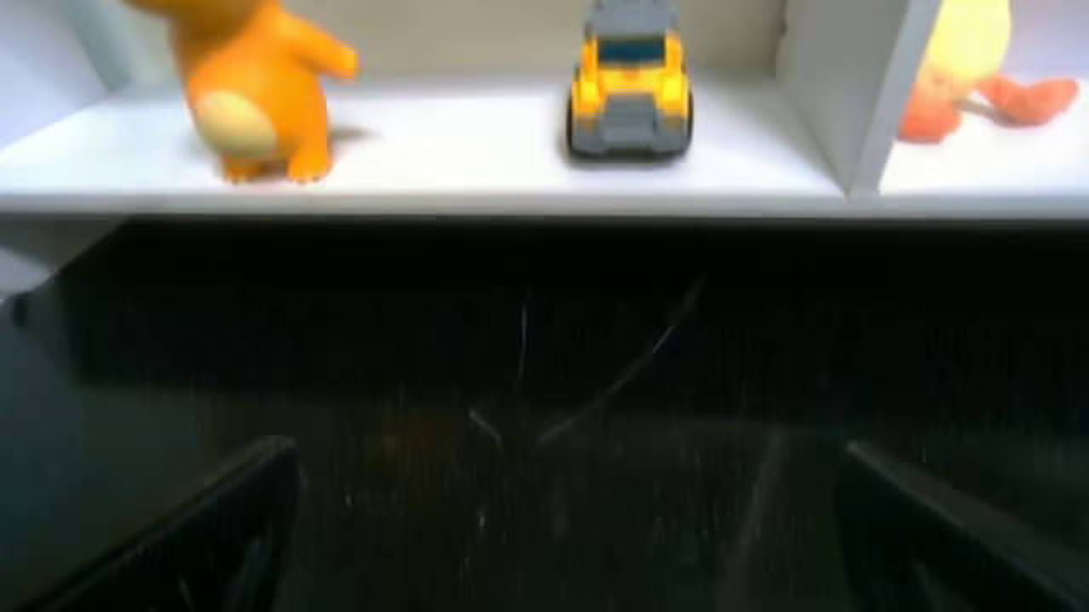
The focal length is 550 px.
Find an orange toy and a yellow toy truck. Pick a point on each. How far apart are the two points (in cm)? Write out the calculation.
Orange toy: at (256, 56), depth: about 26.8 cm
Yellow toy truck: at (630, 107), depth: about 27.4 cm
Gap in the image plane: about 18.6 cm
Depth gap = 27.4 - 26.8 = 0.6 cm
Distance = sqrt(gap in the image plane^2 + depth gap^2) = sqrt(18.6^2 + 0.6^2) = 18.6 cm
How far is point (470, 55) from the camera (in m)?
0.441
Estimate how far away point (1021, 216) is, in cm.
26.0
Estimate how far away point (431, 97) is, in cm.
40.5
